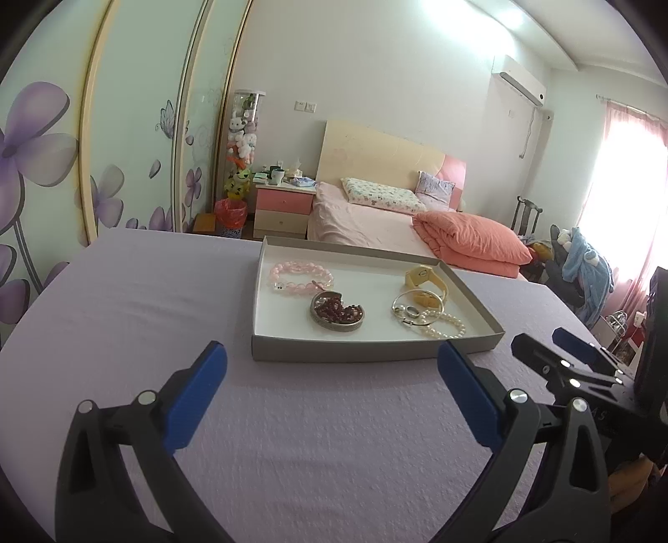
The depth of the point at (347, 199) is 73.9 in.
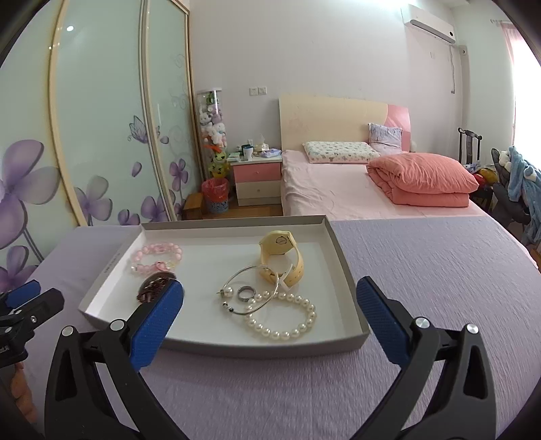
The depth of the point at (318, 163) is 64.2 in.
